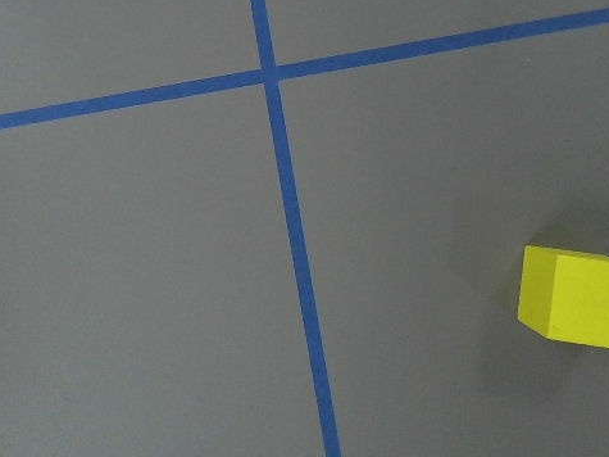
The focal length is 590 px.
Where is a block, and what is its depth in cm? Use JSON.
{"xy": [580, 297], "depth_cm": 34.2}
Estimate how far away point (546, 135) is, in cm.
39.8
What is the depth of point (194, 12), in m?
0.414
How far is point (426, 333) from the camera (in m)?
0.396
